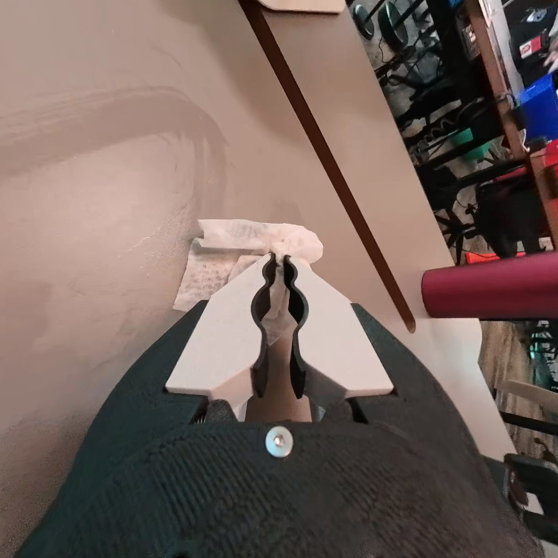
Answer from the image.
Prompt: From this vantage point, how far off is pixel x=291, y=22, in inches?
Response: ~8.0 inches

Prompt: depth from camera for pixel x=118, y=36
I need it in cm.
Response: ~11.9 centimetres

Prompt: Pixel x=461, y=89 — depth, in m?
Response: ~1.014 metres

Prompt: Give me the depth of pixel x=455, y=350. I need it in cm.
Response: ~30.7 centimetres

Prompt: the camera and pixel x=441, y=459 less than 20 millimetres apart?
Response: nope

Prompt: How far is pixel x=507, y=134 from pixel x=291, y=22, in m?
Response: ~1.260 metres

